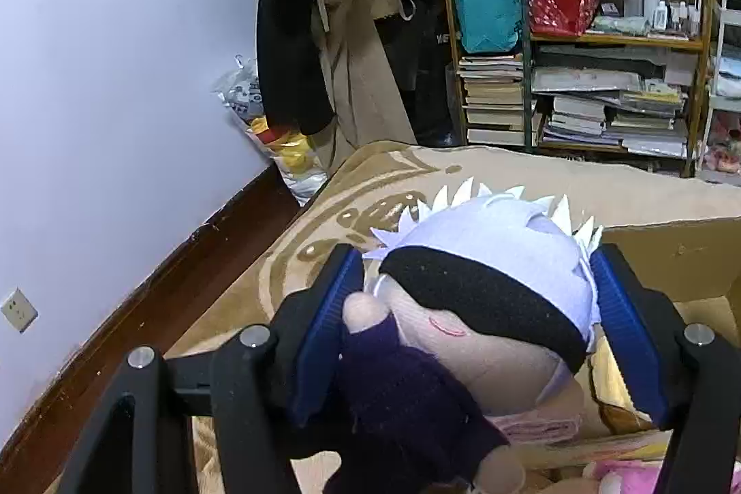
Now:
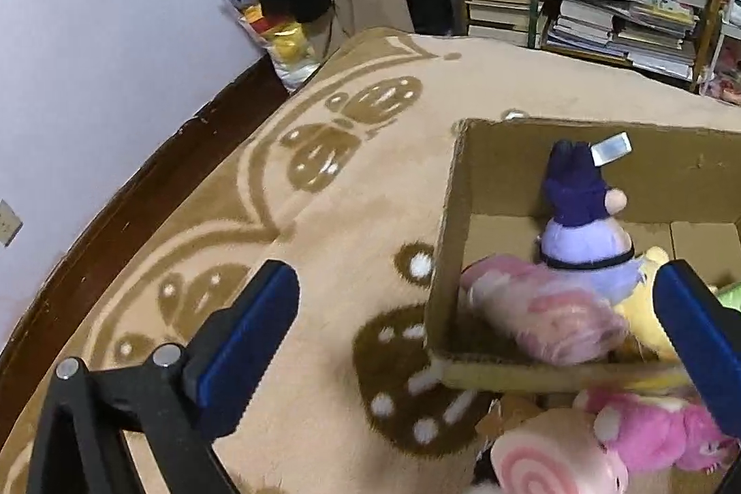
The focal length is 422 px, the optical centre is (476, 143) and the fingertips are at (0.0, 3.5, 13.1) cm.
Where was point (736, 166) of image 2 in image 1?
[715, 248]
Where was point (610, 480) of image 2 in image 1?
out of view
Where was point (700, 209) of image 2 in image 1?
[690, 289]
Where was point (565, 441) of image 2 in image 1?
out of view
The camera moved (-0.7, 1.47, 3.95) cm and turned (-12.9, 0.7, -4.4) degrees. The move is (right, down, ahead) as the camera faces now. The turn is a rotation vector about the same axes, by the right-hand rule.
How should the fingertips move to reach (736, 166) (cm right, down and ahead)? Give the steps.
Match in image 1: (715, 248)
Lens distortion: too large to triangulate
Estimated depth ≈ 26.6 cm
Right of the camera ≈ 19.1 cm
Down from the camera ≈ 1.7 cm
From the fingertips = (right, down, depth) - fingertips = (19.1, 1.7, 26.6) - (0.0, 3.5, 13.1) = (19.1, -1.8, 13.5) cm
Between the fingers? no
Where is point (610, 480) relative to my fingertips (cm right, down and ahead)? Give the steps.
Match in image 1: out of view, so can't triangulate
Estimated depth ≈ 15.7 cm
Right of the camera ≈ 6.9 cm
Down from the camera ≈ 17.4 cm
From the fingertips = (right, down, depth) - fingertips = (6.9, 17.4, 15.7) - (0.0, 3.5, 13.1) = (6.9, 13.9, 2.6) cm
Between the fingers? no
